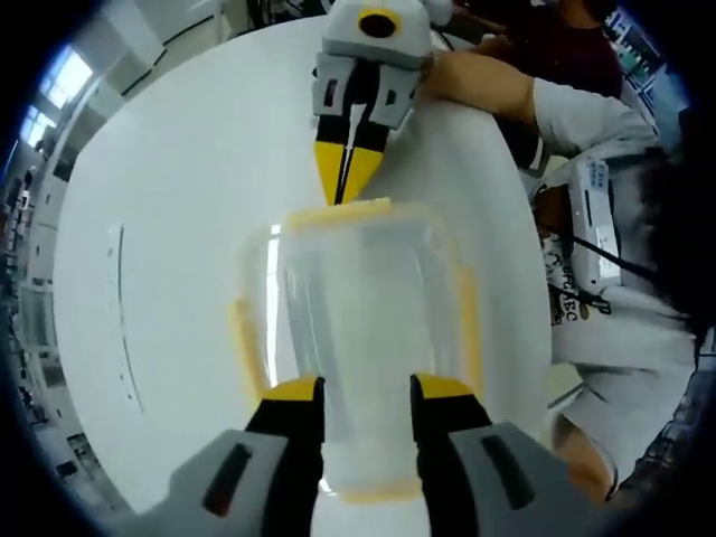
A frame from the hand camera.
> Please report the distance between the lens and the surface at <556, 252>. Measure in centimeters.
approx. 24.4 centimetres
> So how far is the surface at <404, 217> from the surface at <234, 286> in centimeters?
approx. 18.1 centimetres
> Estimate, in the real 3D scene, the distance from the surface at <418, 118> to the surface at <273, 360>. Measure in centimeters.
approx. 31.0 centimetres
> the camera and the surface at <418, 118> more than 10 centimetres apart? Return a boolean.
true
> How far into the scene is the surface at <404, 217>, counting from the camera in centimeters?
approx. 21.9 centimetres
